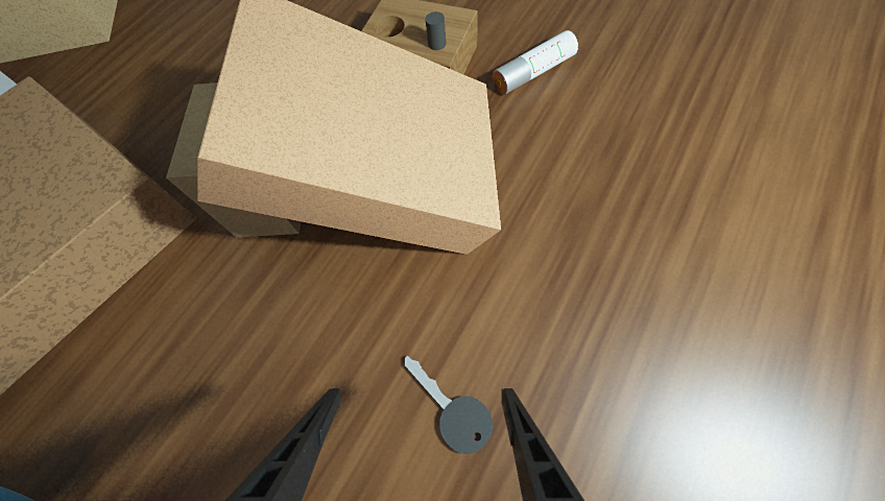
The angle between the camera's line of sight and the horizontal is 65 degrees.
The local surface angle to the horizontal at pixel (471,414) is 0 degrees.
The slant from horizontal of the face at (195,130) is 0 degrees.
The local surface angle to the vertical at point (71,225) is 90 degrees.
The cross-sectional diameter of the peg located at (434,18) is 1.3 centimetres.
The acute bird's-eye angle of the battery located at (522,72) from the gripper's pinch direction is 34 degrees.
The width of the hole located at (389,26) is 2.3 centimetres.
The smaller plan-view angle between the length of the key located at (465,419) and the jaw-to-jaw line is 56 degrees.
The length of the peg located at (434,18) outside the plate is 1.9 centimetres.
